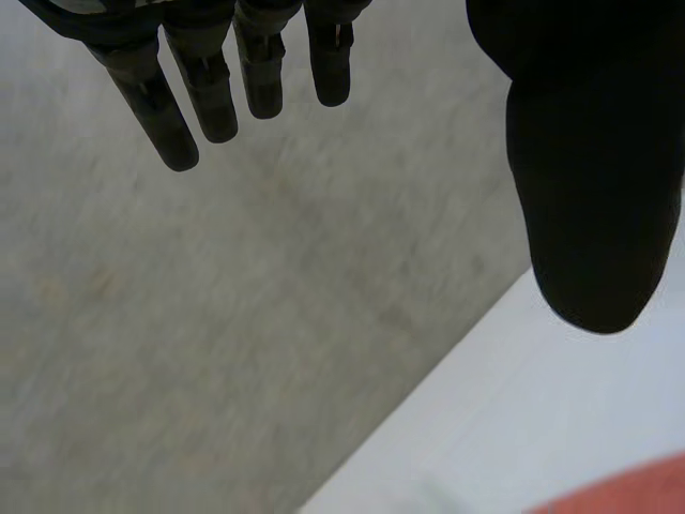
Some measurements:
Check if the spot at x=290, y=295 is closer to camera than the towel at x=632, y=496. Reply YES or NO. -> NO.
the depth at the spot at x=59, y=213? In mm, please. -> 539 mm.
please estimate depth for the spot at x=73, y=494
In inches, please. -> 20.0 in.
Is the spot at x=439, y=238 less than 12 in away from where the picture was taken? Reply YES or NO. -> NO.
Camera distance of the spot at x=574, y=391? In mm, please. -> 403 mm.
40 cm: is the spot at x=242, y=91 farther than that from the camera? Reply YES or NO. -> YES.
